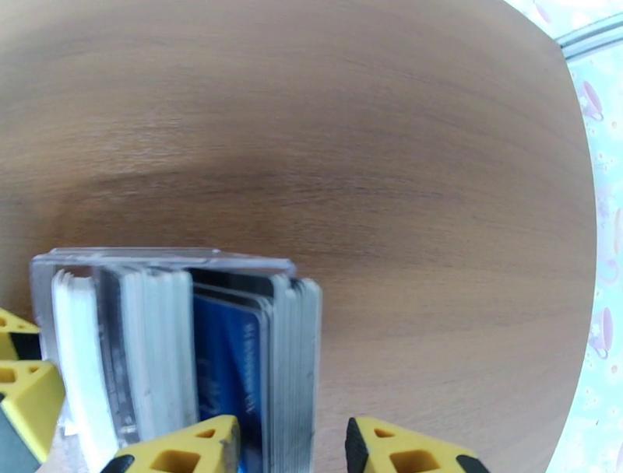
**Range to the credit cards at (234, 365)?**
Approx. 3.5 inches.

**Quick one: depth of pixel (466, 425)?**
Approx. 8.2 inches.

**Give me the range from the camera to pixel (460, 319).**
Approx. 7.8 inches.

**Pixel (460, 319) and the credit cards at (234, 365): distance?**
Approx. 6.5 inches.

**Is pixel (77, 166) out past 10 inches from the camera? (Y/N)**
N.

